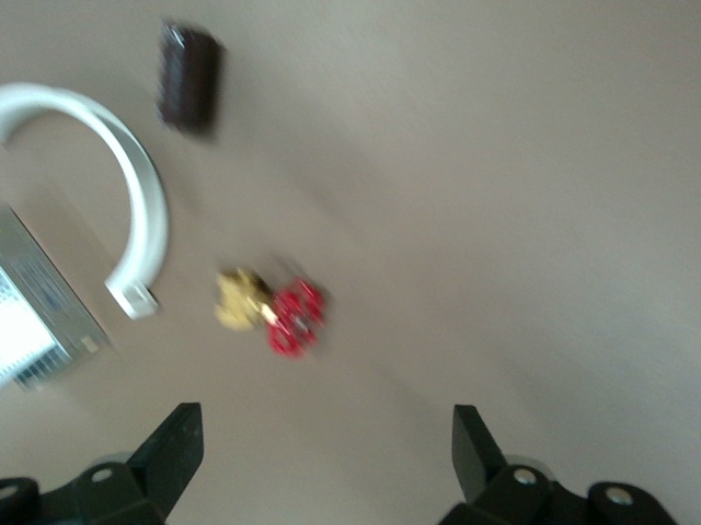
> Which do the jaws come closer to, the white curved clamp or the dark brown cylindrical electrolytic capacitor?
The dark brown cylindrical electrolytic capacitor
